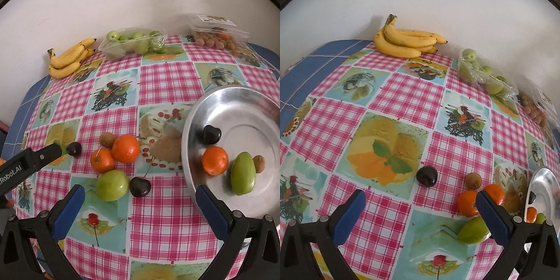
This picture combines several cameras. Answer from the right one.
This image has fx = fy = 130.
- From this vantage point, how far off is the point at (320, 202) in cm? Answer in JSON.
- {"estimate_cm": 13.3}
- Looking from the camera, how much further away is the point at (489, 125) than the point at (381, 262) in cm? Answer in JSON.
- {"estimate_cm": 14.9}
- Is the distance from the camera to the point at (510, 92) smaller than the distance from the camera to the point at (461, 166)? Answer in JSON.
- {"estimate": false}
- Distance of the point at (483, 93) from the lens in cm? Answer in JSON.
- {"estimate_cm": 31.4}
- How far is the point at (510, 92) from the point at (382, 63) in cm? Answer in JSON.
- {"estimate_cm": 34.5}
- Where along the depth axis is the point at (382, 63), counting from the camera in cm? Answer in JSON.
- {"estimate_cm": 29.8}
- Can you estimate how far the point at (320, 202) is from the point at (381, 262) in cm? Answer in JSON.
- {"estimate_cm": 12.0}
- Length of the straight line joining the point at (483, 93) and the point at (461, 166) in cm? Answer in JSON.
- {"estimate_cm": 23.1}
